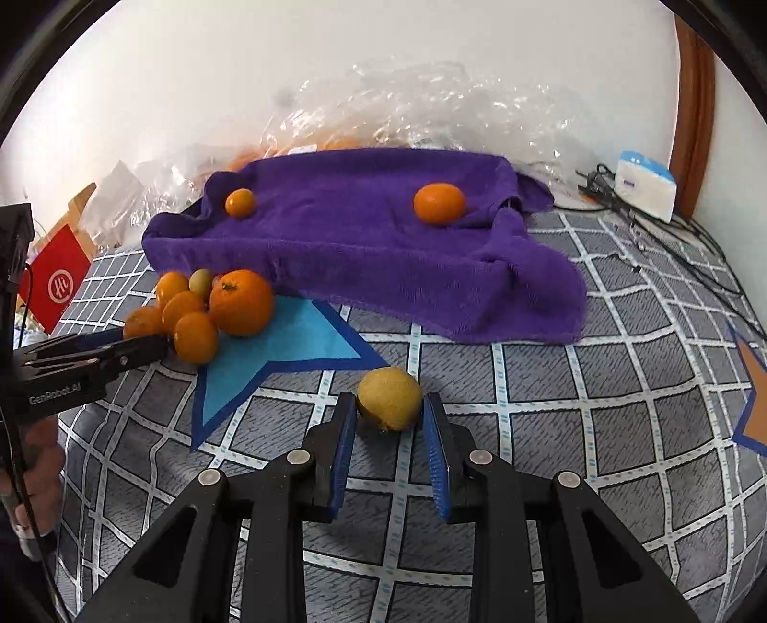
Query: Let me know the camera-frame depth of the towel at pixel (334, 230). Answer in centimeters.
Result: 23.1 cm.
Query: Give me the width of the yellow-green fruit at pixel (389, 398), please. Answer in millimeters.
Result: 26 mm.
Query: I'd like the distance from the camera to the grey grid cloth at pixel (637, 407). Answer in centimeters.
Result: 10.6 cm.
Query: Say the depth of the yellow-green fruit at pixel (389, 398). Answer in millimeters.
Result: 108 mm.
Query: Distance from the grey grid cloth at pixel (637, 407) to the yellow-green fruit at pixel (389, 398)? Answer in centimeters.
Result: 12.7 cm.
